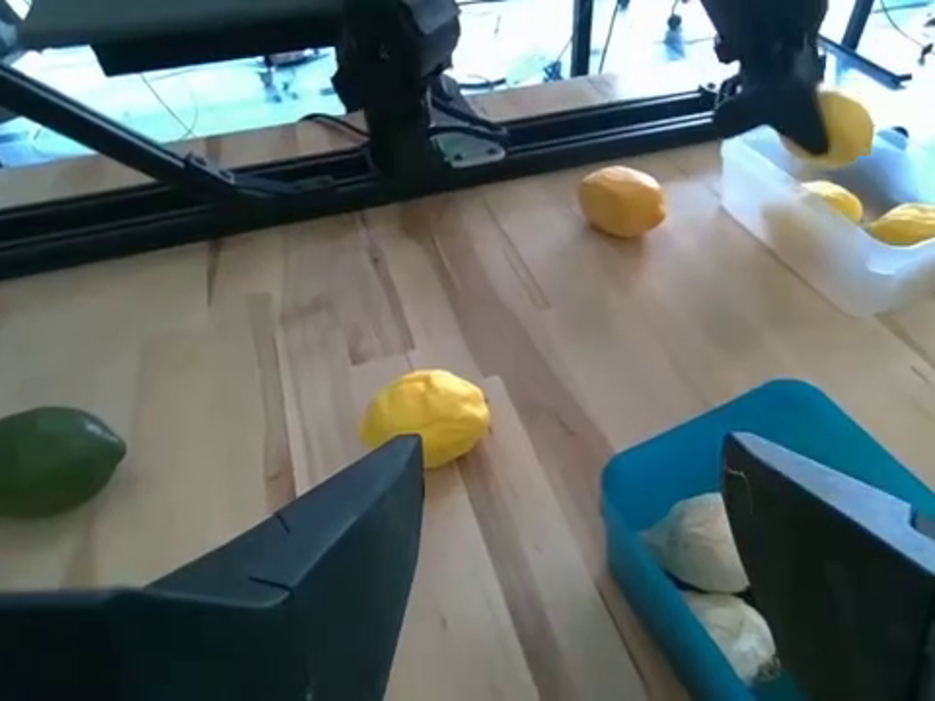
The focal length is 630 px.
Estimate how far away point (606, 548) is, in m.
0.30
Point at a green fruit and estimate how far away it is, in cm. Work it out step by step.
Pixel: (36, 460)
Edges: (37, 409), (37, 516)
Size in the image = 516 − 409 = 107 px
True size ≈ 5.5 cm
Distance from the camera = focal length × true size / size in the image = 630 × 5.5 / 107 = 32.4 cm
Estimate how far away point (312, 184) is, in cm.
51.7
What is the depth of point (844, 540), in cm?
7.2
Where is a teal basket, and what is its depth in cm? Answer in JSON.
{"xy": [667, 470], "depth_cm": 30.3}
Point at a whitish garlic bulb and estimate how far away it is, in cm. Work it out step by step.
Pixel: (690, 542)
Edges: (677, 502), (706, 591)
Size in the image = √((706 − 677)² + (591 − 502)²) = 94 px
True size ≈ 3.9 cm
Distance from the camera = focal length × true size / size in the image = 630 × 3.9 / 94 = 26.1 cm
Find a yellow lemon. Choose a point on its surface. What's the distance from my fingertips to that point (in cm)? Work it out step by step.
Where the fingertips would meet: at (588, 458), depth ≈ 10.9 cm
Yellow lemon: at (429, 405), depth ≈ 33.0 cm
Forward = object depth − fingertip depth = 33.0 − 10.9 = 22.1 cm
Right of the fingertips ≈ -6.1 cm
Down from the fingertips ≈ 1.0 cm
Straight-line distance = √(forward² + right² + down²) = √(22.1² + (-6.1)² + 1.0²) = 22.9 cm
